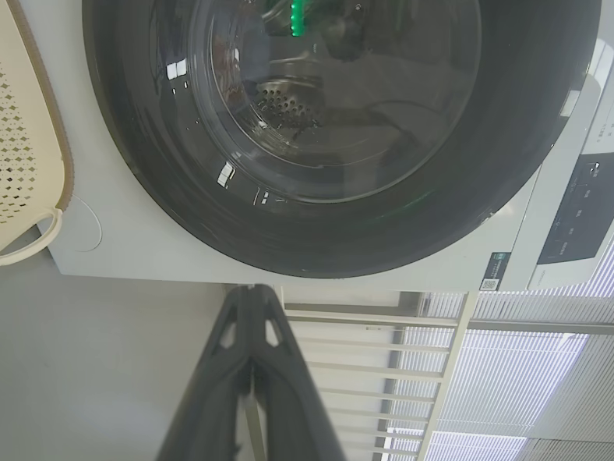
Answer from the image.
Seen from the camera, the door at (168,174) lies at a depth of 0.40 m.
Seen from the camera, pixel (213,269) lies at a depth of 0.53 m.
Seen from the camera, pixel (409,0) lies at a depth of 0.37 m.
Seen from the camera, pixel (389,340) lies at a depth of 1.64 m.
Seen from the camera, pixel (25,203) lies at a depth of 0.41 m.
